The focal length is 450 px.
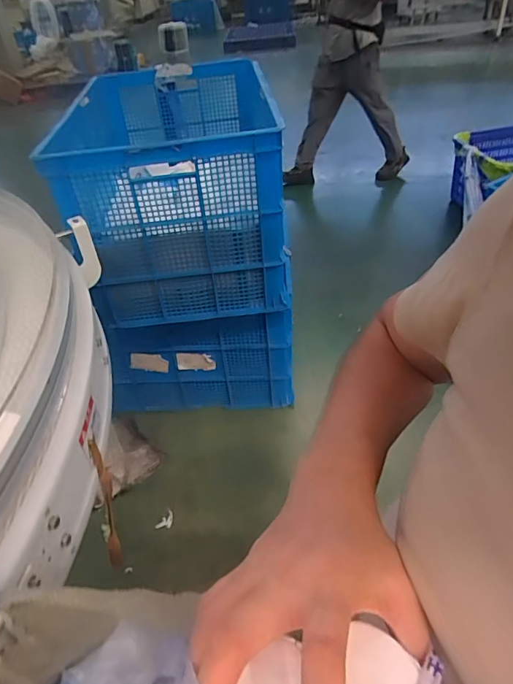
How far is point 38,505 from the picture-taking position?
0.540 m

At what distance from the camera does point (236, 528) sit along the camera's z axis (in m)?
1.393

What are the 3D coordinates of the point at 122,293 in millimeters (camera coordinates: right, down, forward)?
(-356, -132, 1174)

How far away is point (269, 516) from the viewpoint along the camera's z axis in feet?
4.732

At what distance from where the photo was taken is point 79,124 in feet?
4.587

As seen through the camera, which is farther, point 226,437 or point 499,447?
point 226,437

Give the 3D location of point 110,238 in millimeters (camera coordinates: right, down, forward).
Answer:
(-354, -253, 1066)

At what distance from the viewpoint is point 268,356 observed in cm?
145.1

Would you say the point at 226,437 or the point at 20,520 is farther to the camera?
the point at 226,437

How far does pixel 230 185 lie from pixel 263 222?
0.119 metres

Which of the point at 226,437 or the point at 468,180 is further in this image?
the point at 468,180

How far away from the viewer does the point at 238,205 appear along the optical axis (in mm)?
1065

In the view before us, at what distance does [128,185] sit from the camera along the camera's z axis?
0.996m

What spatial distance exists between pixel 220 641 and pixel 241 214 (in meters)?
0.972

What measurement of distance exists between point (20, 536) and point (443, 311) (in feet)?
1.651

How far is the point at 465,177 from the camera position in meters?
2.408

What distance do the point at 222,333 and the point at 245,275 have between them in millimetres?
235

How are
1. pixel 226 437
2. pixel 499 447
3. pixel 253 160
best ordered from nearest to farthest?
pixel 499 447 < pixel 253 160 < pixel 226 437

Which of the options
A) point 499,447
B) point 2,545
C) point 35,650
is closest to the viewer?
point 499,447

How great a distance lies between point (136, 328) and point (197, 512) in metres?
0.596

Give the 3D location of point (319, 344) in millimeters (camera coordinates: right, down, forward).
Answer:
(274, 3, 2016)

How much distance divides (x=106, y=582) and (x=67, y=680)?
72.8cm

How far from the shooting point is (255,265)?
1169 millimetres
